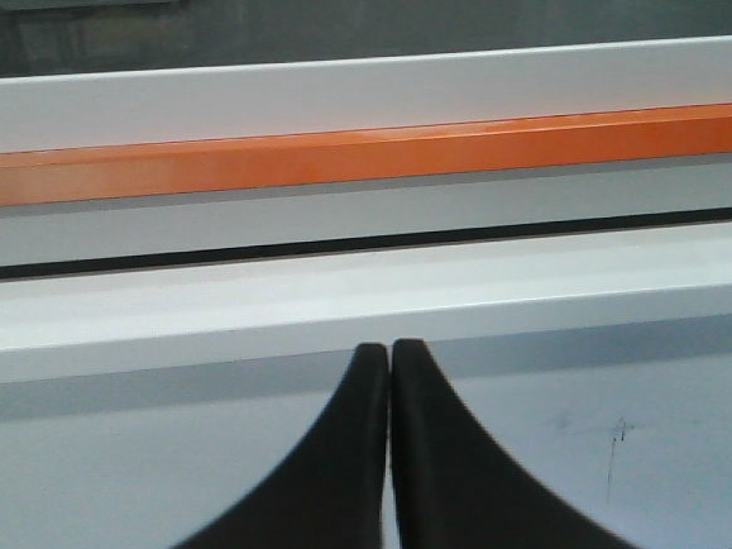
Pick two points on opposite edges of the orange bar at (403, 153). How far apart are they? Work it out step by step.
Actual size ~ 2.5 cm
Edge pixels: (401, 128), (405, 176)
Size in pixels = sqrt((405 - 401)**2 + (176 - 128)**2) = 48 px
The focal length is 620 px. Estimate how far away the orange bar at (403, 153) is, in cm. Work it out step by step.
Depth = focal length * actual size / size in pixels = 620 * 2.5 / 48 = 32.3 cm
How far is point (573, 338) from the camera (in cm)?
32.8
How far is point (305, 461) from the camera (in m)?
0.076
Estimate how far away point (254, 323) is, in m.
0.299
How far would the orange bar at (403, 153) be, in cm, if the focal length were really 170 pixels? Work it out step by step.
Depth = focal length * actual size / size in pixels = 170 * 2.5 / 48 = 8.9 cm
